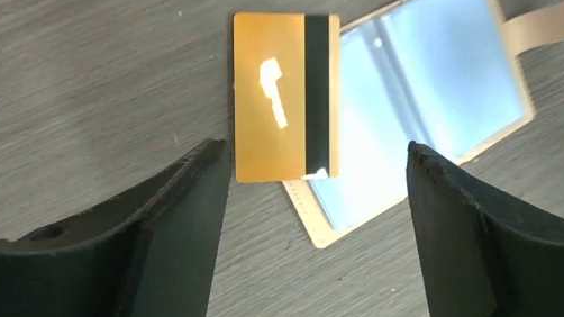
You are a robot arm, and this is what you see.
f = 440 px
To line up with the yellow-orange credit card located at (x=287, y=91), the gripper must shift left.
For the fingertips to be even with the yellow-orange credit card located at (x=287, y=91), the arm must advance 0.066 m.
